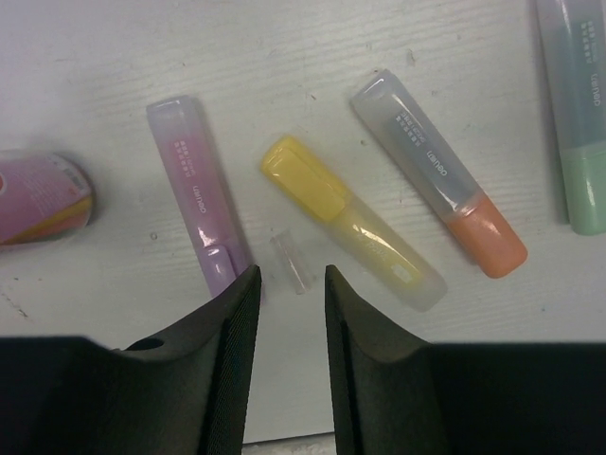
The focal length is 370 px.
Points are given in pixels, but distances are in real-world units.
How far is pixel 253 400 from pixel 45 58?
8.51 inches

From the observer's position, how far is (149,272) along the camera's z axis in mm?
206

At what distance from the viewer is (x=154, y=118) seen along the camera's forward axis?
0.172 metres

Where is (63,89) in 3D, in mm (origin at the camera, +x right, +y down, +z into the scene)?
(-121, -70, 181)

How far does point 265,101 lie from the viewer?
18.0 cm

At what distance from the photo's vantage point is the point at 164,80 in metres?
0.178

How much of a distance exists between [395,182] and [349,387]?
140mm

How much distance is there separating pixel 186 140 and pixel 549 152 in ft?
0.586

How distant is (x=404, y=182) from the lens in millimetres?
188

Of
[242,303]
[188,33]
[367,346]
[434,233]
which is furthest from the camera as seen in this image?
[434,233]

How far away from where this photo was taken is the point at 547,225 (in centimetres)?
19.3

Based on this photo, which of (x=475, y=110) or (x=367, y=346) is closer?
(x=367, y=346)

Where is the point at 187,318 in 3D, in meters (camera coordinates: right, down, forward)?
(-0.031, 0.023, 0.094)

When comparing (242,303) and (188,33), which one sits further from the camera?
(188,33)

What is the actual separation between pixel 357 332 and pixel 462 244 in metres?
0.123

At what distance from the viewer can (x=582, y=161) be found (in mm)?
170

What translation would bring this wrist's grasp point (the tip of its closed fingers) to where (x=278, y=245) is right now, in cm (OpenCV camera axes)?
(-0.8, -1.6, 5.1)

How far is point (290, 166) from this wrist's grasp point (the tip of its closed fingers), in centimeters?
6.0

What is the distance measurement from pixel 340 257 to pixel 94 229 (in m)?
0.135

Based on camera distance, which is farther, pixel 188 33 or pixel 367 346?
pixel 188 33

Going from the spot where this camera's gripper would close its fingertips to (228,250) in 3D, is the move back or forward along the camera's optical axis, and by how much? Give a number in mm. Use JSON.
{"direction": "forward", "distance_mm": 40}

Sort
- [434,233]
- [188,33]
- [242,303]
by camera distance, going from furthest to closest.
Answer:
[434,233] → [188,33] → [242,303]

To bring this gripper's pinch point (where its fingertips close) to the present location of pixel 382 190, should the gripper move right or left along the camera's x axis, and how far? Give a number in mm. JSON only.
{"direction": "right", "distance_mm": 46}

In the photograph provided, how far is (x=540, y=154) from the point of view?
0.183 m

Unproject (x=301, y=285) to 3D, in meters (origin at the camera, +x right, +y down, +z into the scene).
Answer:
(-0.004, 0.031, 0.205)

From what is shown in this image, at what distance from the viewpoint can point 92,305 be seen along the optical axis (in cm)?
21.2

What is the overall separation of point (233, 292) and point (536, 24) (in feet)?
0.588
